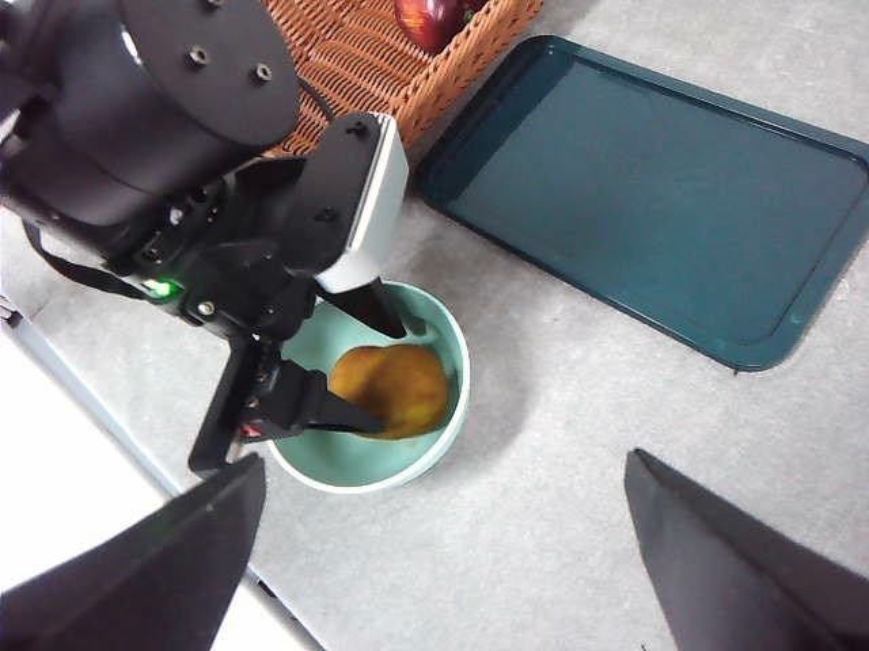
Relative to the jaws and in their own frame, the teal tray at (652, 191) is 132 mm right, 9 mm up and 292 mm forward.
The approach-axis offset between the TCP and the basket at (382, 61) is 429 mm.
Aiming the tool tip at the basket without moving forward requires 50 mm left and 90 mm up.
